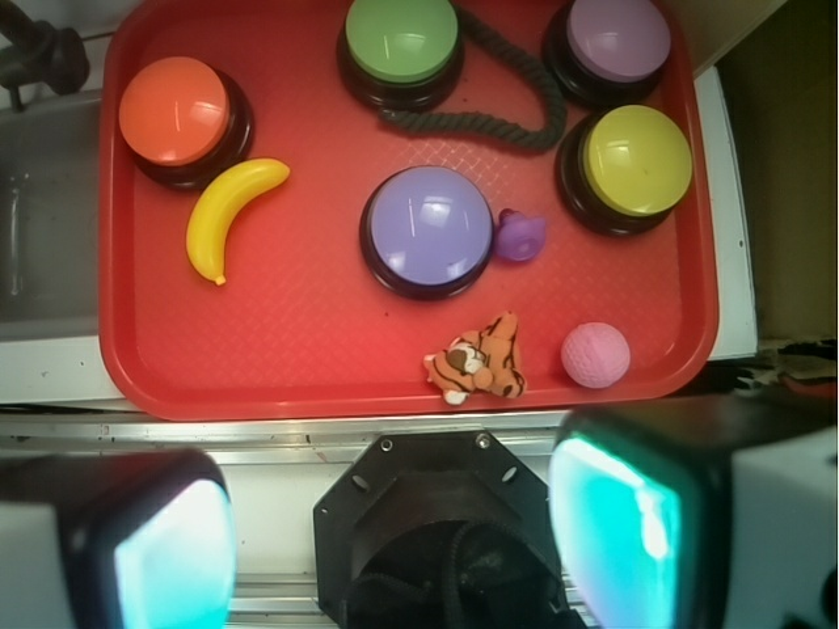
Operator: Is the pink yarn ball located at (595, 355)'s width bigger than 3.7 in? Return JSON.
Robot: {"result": false}
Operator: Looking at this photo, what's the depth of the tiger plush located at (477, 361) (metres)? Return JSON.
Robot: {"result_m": 0.288}
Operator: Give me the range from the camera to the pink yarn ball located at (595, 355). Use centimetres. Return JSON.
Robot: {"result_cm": 28.4}
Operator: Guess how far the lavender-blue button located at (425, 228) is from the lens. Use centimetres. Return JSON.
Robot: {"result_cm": 28.2}
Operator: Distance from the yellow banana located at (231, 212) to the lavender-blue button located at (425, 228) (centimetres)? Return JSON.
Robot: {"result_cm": 13.9}
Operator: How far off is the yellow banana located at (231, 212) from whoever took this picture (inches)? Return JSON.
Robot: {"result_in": 12.0}
